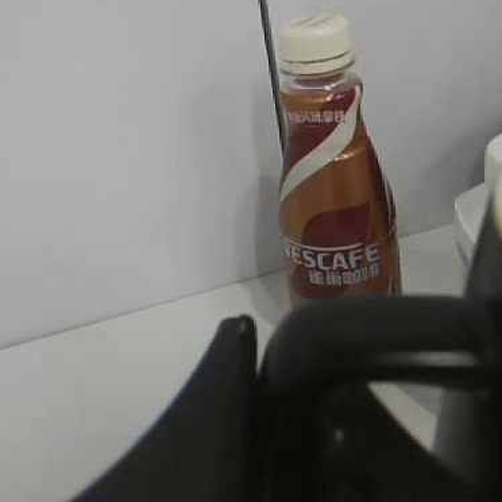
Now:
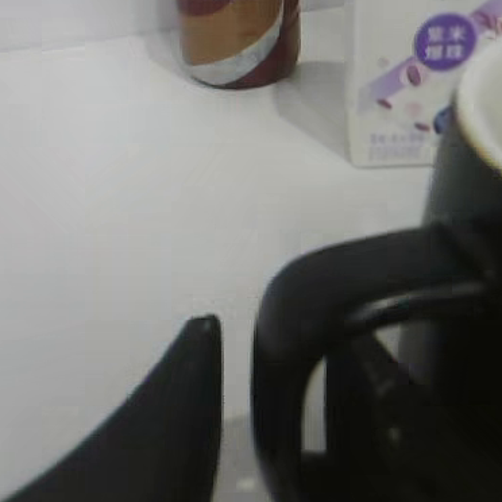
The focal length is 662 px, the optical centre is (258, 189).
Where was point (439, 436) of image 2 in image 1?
on the gripper
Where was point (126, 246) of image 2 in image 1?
out of view
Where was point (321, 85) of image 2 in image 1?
hidden
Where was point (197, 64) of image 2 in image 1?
hidden
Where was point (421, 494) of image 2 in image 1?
on the gripper
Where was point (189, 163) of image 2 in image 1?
hidden
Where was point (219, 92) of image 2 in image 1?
hidden
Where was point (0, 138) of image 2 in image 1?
hidden
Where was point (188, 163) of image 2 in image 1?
hidden
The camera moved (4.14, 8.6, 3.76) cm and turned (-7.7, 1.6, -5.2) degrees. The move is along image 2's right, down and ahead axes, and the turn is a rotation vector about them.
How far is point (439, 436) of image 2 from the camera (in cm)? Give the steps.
Match in image 1: it moves with the camera, so can't triangulate
Depth by eye ~ 7.9 cm
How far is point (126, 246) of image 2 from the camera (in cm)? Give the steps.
Match in image 1: out of view, so can't triangulate
Depth by eye ~ 21.2 cm
